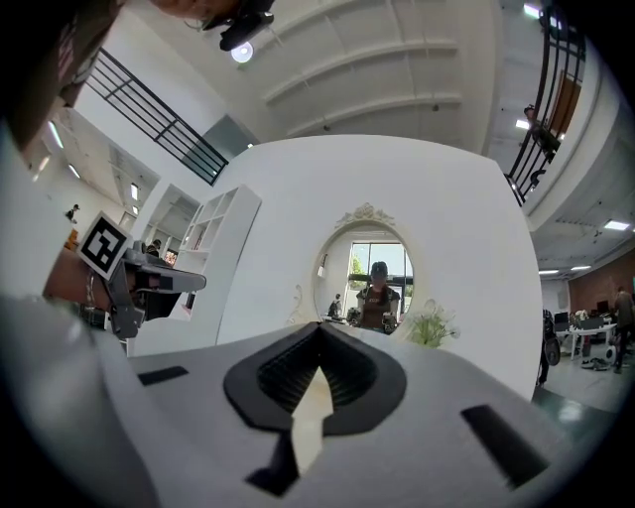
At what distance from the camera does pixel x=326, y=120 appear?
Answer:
3788 millimetres.
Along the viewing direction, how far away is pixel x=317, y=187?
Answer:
1011 millimetres.
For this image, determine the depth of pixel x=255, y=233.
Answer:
1126 millimetres.
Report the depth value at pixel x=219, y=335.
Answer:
877 millimetres.
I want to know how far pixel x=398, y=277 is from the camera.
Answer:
573 millimetres.
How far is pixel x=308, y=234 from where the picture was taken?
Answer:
858 millimetres.
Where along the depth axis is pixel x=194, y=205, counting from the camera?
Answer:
2542 millimetres.
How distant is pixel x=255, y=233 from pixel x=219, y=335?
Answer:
824 millimetres.
